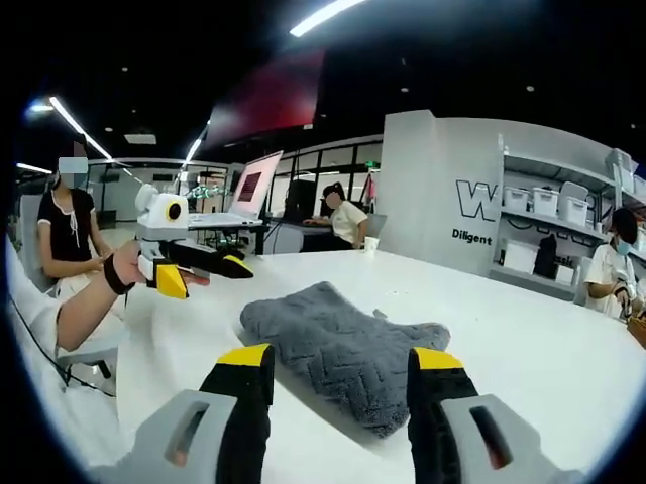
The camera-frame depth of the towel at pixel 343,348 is twenty centimetres.
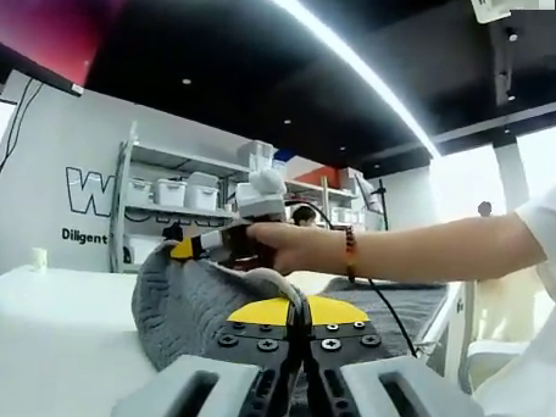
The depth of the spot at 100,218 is two hundred twenty-nine centimetres.
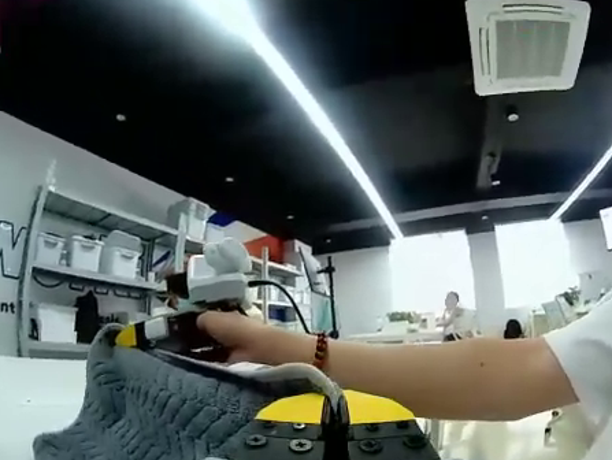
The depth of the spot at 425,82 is two hundred twenty-seven centimetres.
